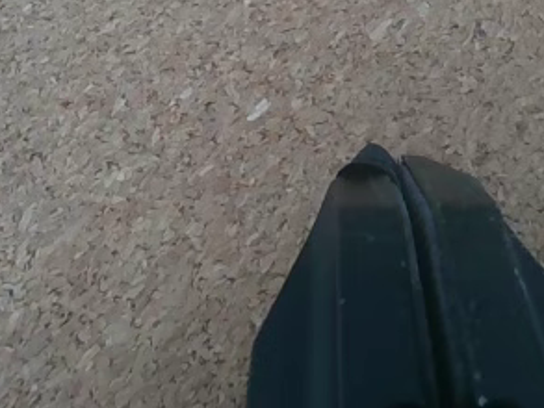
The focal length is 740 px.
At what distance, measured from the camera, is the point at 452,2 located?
0.123 meters

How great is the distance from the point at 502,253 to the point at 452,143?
3.8cm

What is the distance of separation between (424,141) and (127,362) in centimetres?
5.2

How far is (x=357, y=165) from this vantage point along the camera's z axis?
3.63 inches

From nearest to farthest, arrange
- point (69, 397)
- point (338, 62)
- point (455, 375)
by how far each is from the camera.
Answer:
1. point (455, 375)
2. point (69, 397)
3. point (338, 62)

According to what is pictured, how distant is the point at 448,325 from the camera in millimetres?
64

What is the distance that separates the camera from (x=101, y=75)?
0.124 meters

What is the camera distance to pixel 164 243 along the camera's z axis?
0.351 ft

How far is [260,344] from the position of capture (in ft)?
0.241

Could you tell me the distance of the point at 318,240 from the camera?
0.263 ft

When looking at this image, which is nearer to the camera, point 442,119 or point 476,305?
point 476,305

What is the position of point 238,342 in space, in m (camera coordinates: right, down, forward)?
(-0.004, 0.018, 0.099)

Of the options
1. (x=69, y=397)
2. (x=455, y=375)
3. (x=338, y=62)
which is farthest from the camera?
(x=338, y=62)

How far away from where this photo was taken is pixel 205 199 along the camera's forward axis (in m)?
0.110

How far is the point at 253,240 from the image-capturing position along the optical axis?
0.106 meters

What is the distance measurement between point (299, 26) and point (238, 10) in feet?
0.039

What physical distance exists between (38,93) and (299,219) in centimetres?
5.0

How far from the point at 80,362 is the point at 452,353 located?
2.19 inches

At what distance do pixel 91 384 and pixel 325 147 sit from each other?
0.046 m

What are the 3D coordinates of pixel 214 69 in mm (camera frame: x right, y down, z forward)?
(-9, -23, 122)

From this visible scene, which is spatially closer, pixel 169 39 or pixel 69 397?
pixel 69 397

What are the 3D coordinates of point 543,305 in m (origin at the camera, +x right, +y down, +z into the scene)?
(0.025, 0.009, 0.068)

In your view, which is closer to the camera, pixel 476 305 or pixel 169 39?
pixel 476 305
